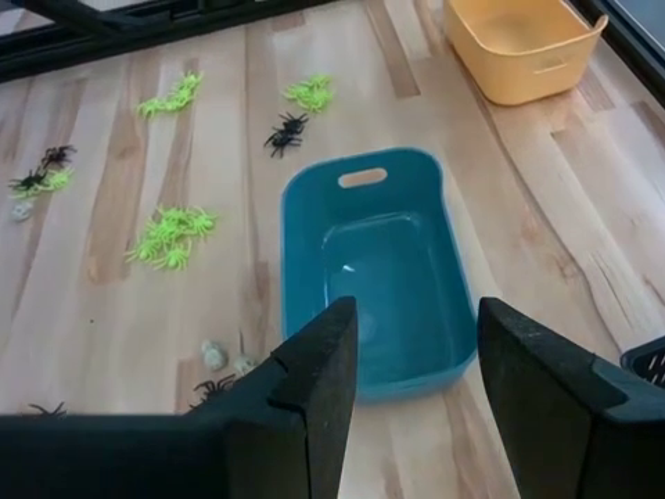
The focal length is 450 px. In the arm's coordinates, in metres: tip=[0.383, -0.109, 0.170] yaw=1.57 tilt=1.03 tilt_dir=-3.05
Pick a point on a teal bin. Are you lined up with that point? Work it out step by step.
Teal bin: pixel (377, 270)
Where the gripper would land if lowered vertically: (449, 472)
Offset right in the image ≈ -0.039 m
Offset up in the image ≈ 0.126 m
Image right, in the arm's axes = (cos(yaw), sin(yaw)) = (cos(1.57), sin(1.57)) = (0.001, 1.000)
Image up, in the arm's axes = (-sin(yaw), cos(yaw)) = (-1.000, 0.001)
Move = offset right × image right + offset up × image up = -0.039 × (0.001, 1.000) + 0.126 × (-1.000, 0.001) = (-0.126, -0.039) m
Target = tip + move = (0.383, -0.109) + (-0.126, -0.039) = (0.257, -0.148) m
Length of the move = √((-0.126)² + (-0.039)²) = 0.132 m
Lined up (within 0.02 m)? 0.132 ≥ 0.02, so no
